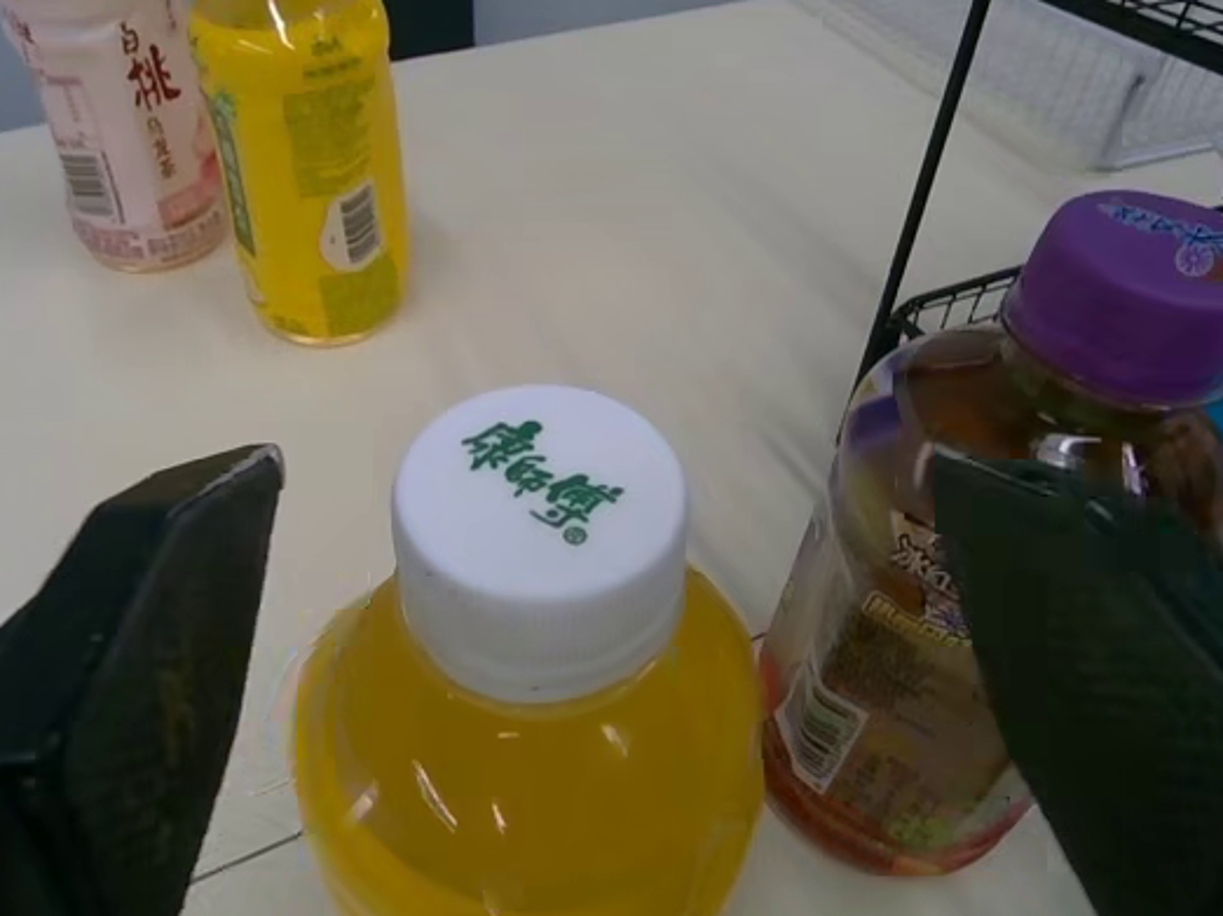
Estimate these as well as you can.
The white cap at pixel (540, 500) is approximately 3 cm in width.
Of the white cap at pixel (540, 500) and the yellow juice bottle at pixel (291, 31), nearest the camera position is the white cap.
